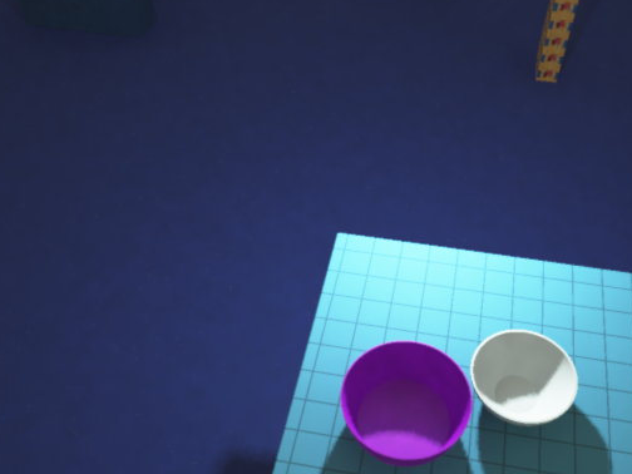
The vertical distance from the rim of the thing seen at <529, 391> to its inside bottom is 6.5 centimetres.
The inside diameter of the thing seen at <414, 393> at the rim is 19.0 centimetres.
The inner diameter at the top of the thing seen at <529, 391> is 15.6 centimetres.
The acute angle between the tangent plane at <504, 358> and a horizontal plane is 49 deg.
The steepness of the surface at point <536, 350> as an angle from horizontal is 59 deg.
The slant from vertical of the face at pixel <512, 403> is 89 deg.
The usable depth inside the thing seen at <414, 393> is 8.1 centimetres.
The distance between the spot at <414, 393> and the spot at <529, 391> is 18.7 centimetres.
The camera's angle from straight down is 41 deg.
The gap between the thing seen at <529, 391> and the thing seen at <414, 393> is 1.2 centimetres.
